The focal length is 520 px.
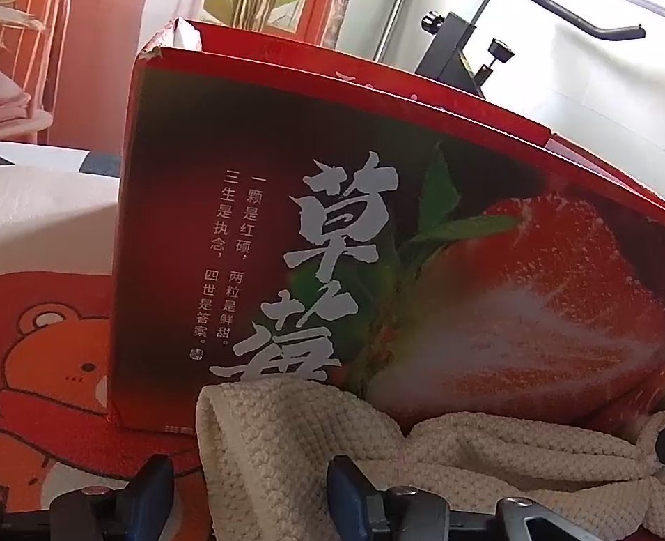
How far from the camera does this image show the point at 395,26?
1247mm

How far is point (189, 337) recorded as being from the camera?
0.142 m

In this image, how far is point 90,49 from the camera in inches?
22.38

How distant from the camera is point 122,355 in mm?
140

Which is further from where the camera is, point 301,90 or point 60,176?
point 60,176

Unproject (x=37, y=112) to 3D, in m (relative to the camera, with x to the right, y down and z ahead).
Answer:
(-0.359, -0.213, 0.561)

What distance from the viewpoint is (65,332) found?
189 mm

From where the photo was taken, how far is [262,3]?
0.699 meters

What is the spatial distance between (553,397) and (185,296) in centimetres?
14.7

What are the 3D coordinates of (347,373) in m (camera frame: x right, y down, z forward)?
(0.005, 0.032, 0.161)

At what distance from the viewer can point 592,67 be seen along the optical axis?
3.221 feet

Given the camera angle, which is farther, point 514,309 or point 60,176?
point 60,176

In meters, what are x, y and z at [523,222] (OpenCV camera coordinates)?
(0.057, -0.015, 0.147)

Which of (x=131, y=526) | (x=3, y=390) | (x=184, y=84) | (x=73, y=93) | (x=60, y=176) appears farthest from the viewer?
(x=73, y=93)

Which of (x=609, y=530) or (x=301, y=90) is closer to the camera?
(x=301, y=90)

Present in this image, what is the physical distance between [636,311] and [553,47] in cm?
107.9

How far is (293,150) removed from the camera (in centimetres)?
12.3

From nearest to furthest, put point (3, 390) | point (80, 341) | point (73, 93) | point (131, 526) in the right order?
point (131, 526), point (3, 390), point (80, 341), point (73, 93)

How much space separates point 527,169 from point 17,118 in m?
0.619

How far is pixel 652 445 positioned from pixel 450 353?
12.1cm

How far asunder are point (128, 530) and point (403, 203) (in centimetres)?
10.2

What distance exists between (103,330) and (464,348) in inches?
5.53

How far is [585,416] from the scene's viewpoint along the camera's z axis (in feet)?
0.678
